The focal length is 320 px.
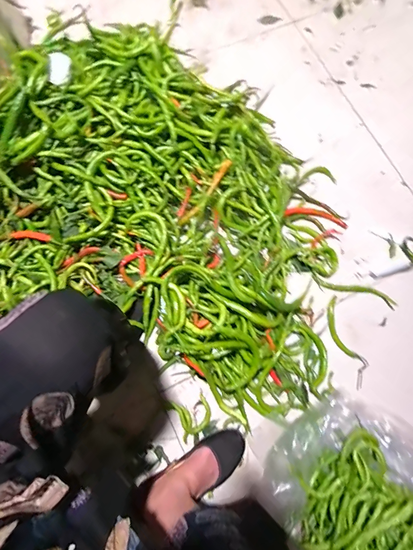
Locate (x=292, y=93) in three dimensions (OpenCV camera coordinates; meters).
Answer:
(0.245, -0.518, 0.901)

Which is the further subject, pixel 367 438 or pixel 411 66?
pixel 411 66

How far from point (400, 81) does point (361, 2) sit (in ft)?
1.08

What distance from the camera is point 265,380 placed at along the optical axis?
2.261 ft

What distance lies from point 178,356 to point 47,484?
38.3cm

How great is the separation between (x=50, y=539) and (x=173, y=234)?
0.57 meters

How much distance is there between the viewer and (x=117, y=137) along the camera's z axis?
2.341 feet

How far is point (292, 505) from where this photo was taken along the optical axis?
23.02 inches

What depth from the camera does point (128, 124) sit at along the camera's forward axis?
2.330ft

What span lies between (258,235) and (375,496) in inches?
22.06

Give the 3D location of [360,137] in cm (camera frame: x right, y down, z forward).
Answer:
(42.4, -37.7, 86.9)

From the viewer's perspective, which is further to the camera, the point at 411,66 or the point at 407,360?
the point at 411,66

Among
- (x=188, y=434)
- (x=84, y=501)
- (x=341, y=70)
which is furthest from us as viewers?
(x=341, y=70)

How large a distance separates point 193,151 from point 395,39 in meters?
0.76

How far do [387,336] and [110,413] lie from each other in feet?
2.22

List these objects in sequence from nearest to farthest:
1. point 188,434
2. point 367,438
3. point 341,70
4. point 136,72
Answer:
point 367,438 → point 188,434 → point 136,72 → point 341,70

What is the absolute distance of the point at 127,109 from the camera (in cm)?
74.7

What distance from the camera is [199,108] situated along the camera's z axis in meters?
0.74

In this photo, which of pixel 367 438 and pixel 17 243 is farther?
pixel 17 243

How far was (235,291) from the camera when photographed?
0.67 metres

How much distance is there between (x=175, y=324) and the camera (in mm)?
662

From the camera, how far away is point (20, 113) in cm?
64.6

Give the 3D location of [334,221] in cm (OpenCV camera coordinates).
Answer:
(32.5, -13.6, 80.1)
